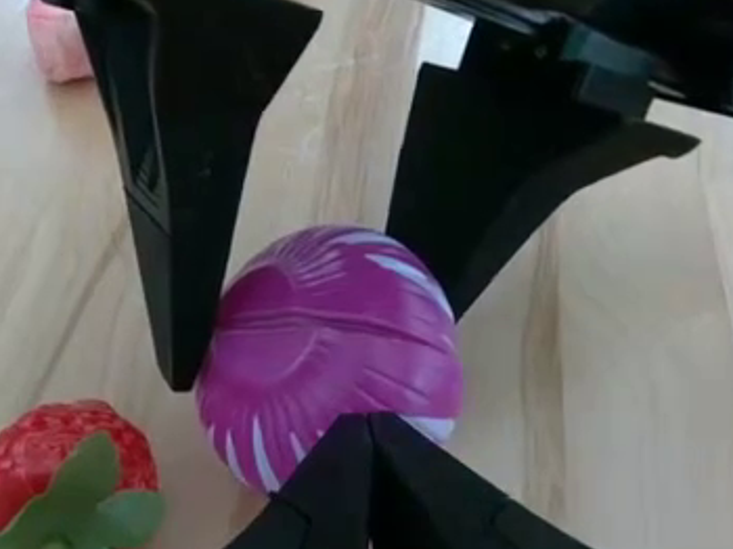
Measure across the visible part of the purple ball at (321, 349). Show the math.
Actual size ≈ 4.9 cm
Opposite edges: (198, 386), (451, 312)
Apparent size = √((451 - 198)² + (386 - 312)²) = 264 px
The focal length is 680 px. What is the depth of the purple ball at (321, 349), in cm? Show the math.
Distance from the camera = focal length · actual size / apparent size = 680 · 4.9 / 264 = 12.6 cm
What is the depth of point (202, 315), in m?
0.122
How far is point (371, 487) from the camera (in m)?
0.079
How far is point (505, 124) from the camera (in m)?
0.138
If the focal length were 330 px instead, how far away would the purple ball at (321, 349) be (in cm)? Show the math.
Distance from the camera = focal length · actual size / apparent size = 330 · 4.9 / 264 = 6.1 cm
